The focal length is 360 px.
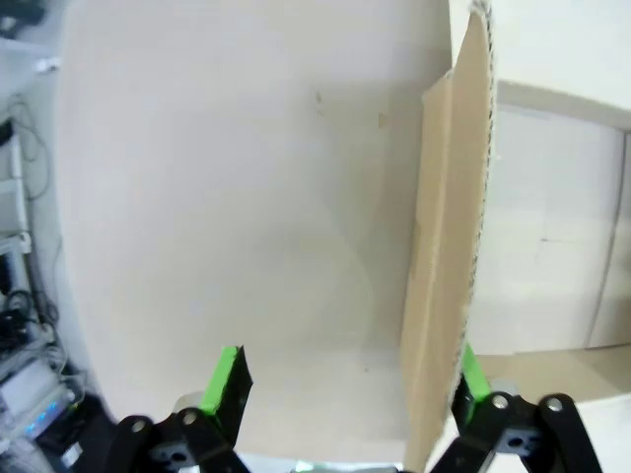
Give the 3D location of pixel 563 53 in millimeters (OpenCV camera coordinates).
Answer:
(164, -125, 173)

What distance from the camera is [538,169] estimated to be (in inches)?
10.99

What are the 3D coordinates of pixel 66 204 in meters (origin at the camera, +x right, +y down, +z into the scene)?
(-0.299, -0.045, 0.355)

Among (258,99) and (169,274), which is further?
(169,274)

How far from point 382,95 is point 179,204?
21.7 cm

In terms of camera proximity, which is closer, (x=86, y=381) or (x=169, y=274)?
(x=169, y=274)

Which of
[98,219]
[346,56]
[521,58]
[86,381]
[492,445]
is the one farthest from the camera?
[86,381]

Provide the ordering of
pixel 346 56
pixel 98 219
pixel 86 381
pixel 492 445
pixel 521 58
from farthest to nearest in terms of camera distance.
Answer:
pixel 86 381, pixel 98 219, pixel 346 56, pixel 521 58, pixel 492 445

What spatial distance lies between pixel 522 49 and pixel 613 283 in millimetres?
284

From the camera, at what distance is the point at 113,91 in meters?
0.314

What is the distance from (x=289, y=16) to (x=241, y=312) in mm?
292

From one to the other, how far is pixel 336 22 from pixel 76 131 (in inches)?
11.96

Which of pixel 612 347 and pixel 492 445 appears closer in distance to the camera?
pixel 492 445

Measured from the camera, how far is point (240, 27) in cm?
28.5

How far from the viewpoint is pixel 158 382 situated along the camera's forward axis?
1.318 ft

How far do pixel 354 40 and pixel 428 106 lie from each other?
0.292 feet

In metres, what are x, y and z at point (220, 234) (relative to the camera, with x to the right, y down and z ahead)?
(-0.092, -0.008, 0.338)

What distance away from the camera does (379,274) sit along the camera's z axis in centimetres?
33.0

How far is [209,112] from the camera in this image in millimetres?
309

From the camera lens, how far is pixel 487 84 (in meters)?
0.079

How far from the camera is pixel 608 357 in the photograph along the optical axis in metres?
0.291

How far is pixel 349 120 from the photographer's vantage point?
11.70 inches

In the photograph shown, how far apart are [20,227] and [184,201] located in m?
1.718
